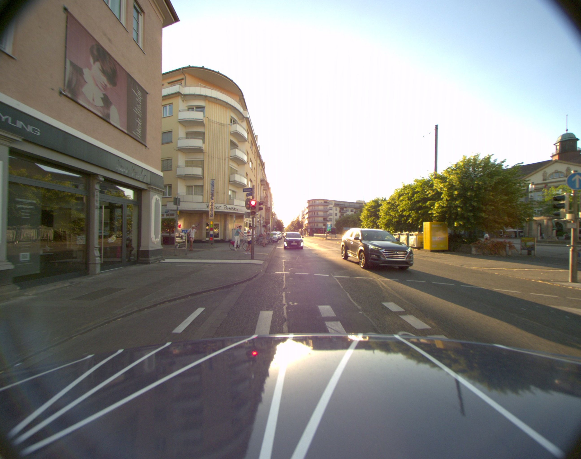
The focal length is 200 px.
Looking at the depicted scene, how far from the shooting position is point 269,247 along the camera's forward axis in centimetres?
1965

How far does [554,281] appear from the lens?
25.1 feet

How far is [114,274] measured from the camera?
272 inches

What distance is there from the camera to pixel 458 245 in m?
15.7

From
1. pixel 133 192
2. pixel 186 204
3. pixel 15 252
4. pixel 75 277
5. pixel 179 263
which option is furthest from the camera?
pixel 186 204

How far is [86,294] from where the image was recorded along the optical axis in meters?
4.85

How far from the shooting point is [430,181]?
60.4 feet

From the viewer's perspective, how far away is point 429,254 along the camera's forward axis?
15.5 meters

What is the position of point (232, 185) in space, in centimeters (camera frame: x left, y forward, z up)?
(755, 2602, 597)

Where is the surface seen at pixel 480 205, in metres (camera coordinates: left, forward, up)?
(-12.97, 13.98, 1.79)

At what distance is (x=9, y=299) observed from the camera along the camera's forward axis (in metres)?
3.98

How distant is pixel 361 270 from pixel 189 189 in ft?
74.4

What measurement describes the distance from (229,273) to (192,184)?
19.6m

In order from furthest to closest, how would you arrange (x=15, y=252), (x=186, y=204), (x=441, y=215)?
(x=186, y=204), (x=441, y=215), (x=15, y=252)

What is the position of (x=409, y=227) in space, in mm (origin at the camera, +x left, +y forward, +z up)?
(-13323, 23035, 488)

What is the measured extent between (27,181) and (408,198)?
24.6 metres

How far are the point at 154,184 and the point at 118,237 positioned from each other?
2578 millimetres

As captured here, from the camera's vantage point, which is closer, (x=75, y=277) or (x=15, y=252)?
(x=15, y=252)

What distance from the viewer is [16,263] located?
4470 millimetres

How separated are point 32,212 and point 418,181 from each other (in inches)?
947

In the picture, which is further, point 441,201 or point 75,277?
point 441,201

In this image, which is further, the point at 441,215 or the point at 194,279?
the point at 441,215

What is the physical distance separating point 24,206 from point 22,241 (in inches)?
30.7
